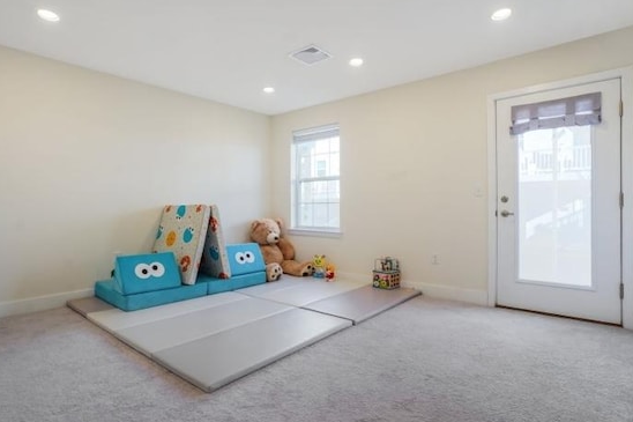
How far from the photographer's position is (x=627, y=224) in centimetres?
288

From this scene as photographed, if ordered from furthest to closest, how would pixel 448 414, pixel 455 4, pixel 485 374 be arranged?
pixel 455 4
pixel 485 374
pixel 448 414

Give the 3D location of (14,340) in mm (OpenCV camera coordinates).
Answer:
(-2196, 938, 2470)

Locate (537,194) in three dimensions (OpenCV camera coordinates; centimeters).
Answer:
(201, -15, 328)

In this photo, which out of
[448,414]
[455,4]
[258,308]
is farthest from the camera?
[258,308]

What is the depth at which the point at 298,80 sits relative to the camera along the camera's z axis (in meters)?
3.93

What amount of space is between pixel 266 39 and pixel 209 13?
56cm

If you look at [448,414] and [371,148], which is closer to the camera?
[448,414]

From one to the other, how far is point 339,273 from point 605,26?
11.7ft

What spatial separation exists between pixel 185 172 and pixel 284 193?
1547 mm

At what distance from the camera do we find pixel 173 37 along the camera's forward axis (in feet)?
9.41

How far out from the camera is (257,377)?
2.02 metres

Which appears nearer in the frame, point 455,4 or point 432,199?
point 455,4

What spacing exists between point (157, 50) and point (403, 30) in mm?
2162

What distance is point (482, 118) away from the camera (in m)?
3.57

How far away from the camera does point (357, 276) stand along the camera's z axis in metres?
4.53

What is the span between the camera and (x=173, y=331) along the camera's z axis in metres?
2.62

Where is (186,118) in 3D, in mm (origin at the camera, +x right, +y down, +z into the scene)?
(-1655, -1174, 4355)

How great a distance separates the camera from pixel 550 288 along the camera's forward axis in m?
3.23

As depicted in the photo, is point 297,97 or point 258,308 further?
point 297,97

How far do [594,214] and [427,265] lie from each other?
154 centimetres

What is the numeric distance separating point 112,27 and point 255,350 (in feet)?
8.81

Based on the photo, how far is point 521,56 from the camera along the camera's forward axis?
132 inches
